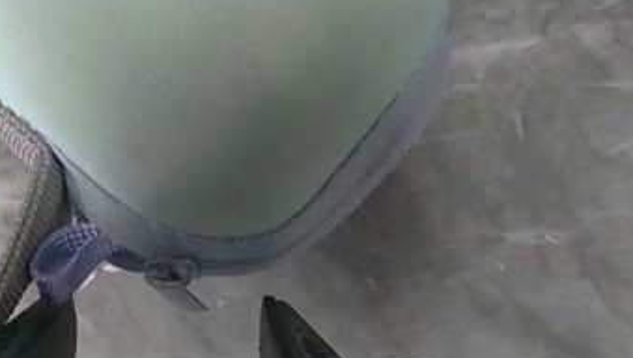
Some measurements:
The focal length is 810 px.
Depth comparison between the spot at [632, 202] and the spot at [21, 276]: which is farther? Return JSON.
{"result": "spot at [632, 202]"}
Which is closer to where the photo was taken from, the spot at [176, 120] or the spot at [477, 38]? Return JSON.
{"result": "spot at [176, 120]"}
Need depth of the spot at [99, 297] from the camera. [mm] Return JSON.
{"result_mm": 193}
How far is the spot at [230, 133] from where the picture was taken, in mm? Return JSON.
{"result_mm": 117}
